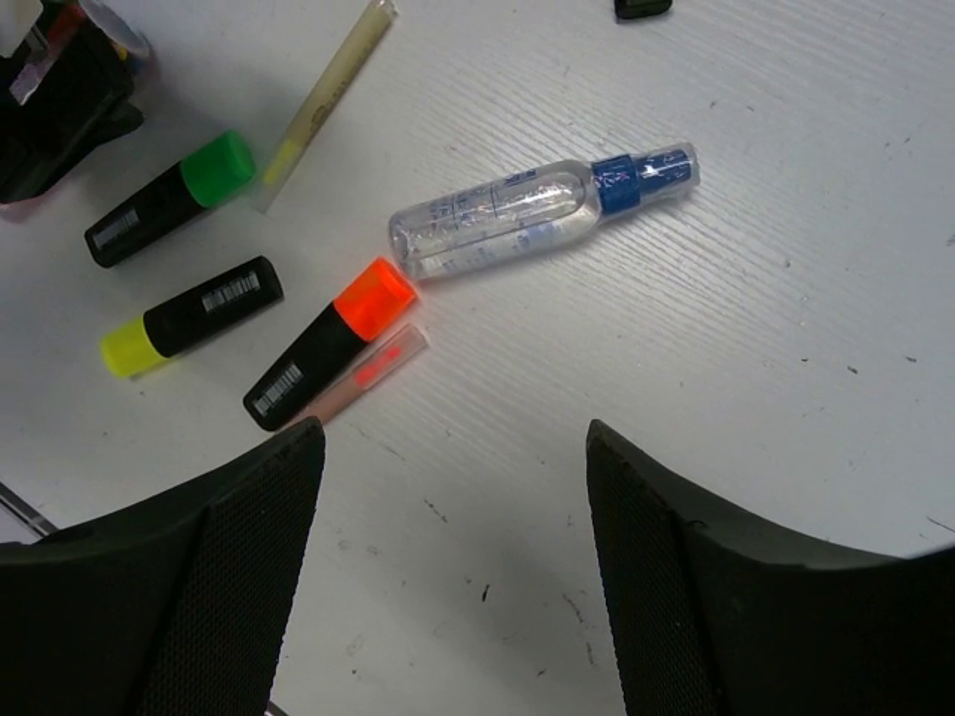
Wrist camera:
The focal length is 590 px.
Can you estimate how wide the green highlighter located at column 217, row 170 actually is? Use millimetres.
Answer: 25 mm
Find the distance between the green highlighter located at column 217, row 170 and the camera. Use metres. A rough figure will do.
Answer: 0.29 m
